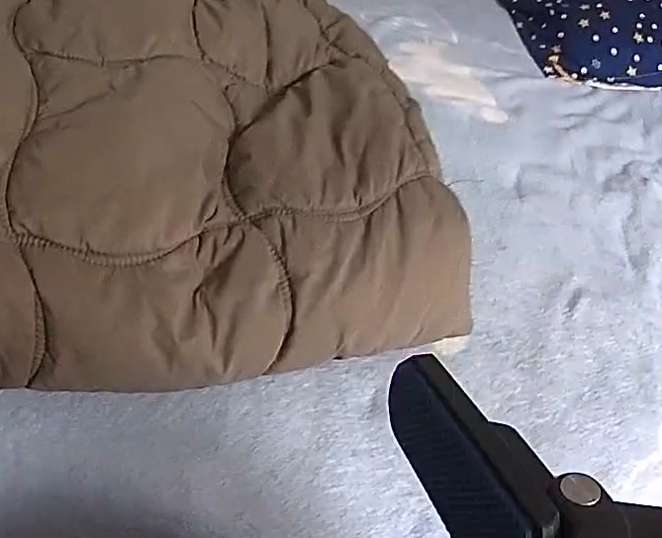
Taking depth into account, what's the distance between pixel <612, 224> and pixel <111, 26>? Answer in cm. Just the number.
40

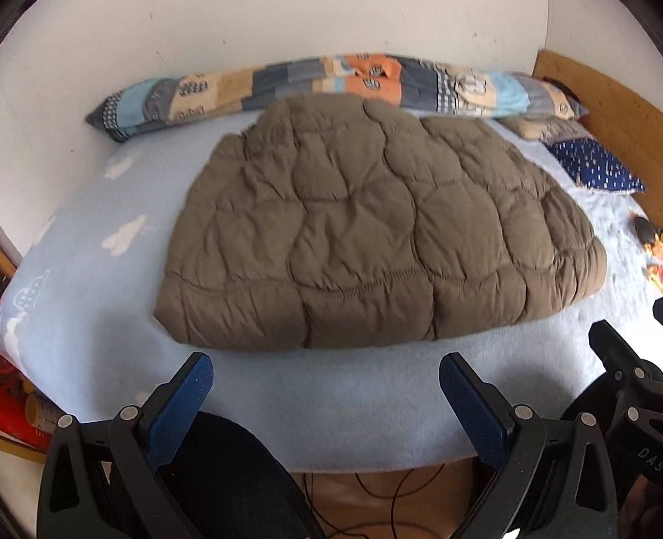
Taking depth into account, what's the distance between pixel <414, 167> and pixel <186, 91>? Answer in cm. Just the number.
81

